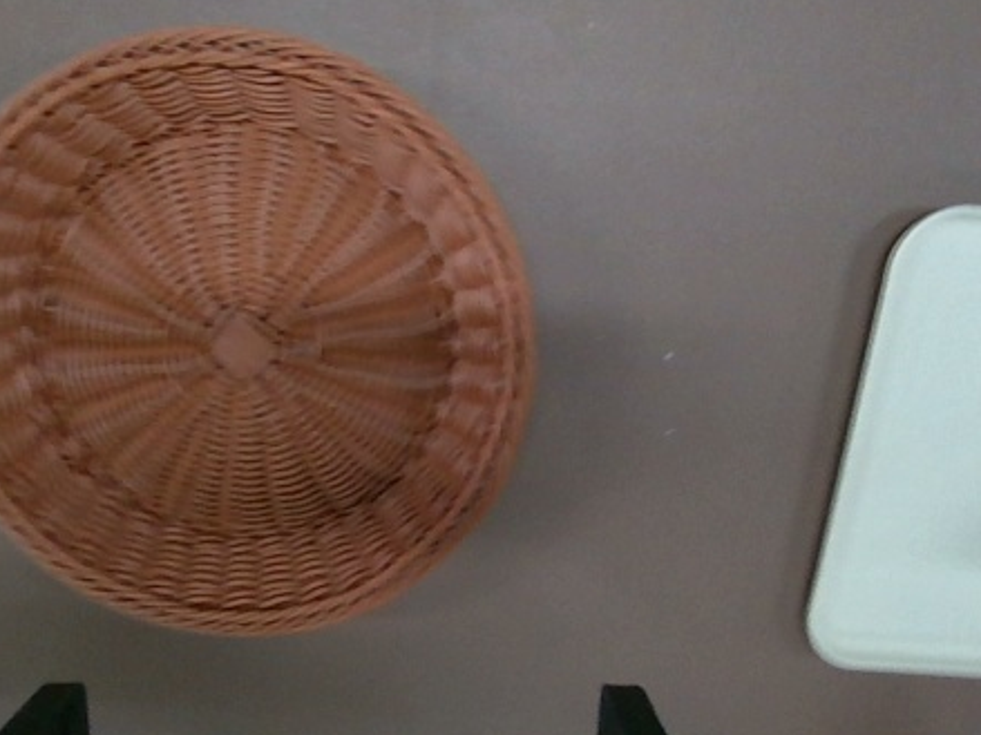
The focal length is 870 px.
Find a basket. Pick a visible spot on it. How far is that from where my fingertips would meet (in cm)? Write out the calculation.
Where the fingertips would meet: at (350, 698), depth ≈ 16.3 cm
Basket: at (226, 325), depth ≈ 44.9 cm
Forward = object depth − fingertip depth = 44.9 − 16.3 = 28.6 cm
Right of the fingertips ≈ -8.5 cm
Down from the fingertips ≈ -10.2 cm
Total distance = √(forward² + right² + down²) = √(28.6² + (-8.5)² + (-10.2)²) = 31.5 cm
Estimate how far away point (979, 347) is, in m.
0.464
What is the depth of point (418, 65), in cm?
42.7
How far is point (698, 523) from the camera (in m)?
0.496
